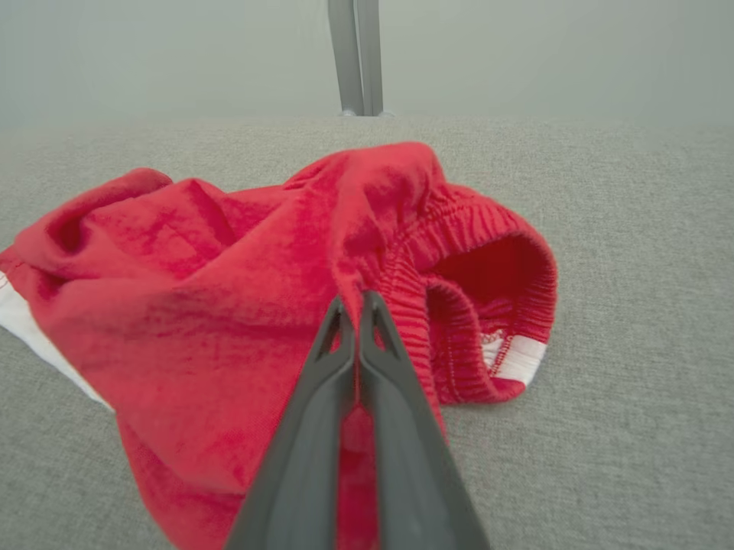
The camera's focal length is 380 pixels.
* **point (541, 288) camera range:** 14.8 centimetres
* **est. distance point (657, 376) to point (597, 523):** 6.6 centimetres
* **3D distance between point (44, 117) and point (174, 443):** 105.5 centimetres
* **which farther point (174, 443) vs point (526, 68):** point (526, 68)
* **point (11, 314) depth from viewpoint:** 19.5 centimetres
* **additional distance point (657, 376) beyond point (597, 523):** 3.0 centimetres
* **Distance (point (541, 288), point (11, 314)):** 27.1 centimetres
